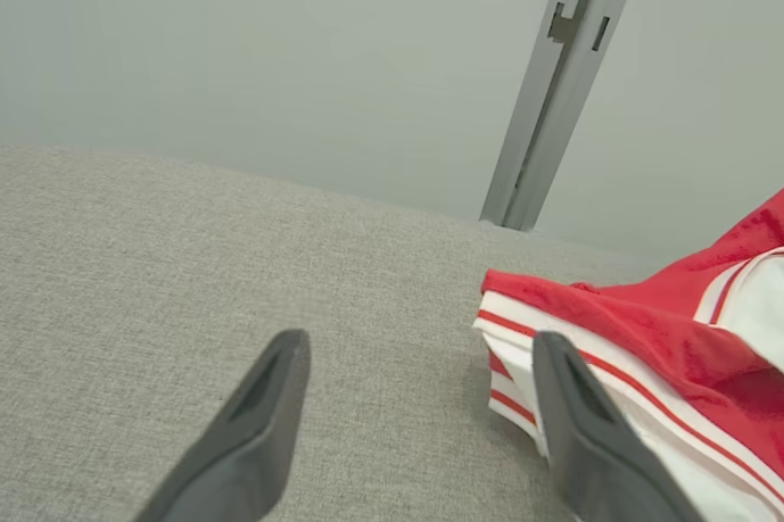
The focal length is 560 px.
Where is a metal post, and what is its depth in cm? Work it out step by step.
Pixel: (562, 74)
Edge pixels: (530, 58), (592, 83)
Size in pixels = √((592 − 530)² + (83 − 58)²) = 67 px
Real size ≈ 7.8 cm
Depth = focal length × real size ÷ size in pixels = 560 × 7.8 ÷ 67 = 65.2 cm
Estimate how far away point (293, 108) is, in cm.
64.4
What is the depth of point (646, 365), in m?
0.223
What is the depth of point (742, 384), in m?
0.248
